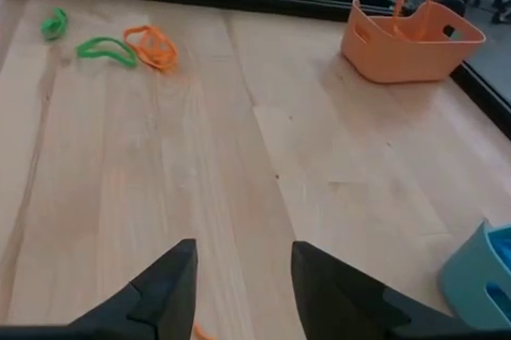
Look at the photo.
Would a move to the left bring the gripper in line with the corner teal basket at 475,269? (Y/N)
N

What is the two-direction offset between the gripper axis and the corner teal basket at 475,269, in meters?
Move 0.154 m right and 0.065 m down.

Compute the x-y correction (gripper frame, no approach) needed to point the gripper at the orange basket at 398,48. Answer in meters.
Go 0.190 m right and 0.072 m up.

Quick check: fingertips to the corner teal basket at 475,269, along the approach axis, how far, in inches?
Still 3.6 in.

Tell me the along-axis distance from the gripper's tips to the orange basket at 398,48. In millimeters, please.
About 313 mm along the axis.

